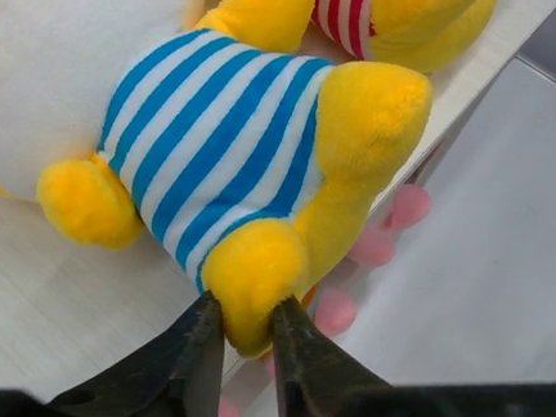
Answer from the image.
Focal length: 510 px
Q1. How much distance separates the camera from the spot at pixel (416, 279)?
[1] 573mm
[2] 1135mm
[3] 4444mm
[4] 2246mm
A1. [1]

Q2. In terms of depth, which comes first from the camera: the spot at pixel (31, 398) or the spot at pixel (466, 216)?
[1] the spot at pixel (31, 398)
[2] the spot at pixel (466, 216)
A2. [1]

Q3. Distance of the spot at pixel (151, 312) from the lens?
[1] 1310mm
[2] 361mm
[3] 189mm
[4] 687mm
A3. [3]

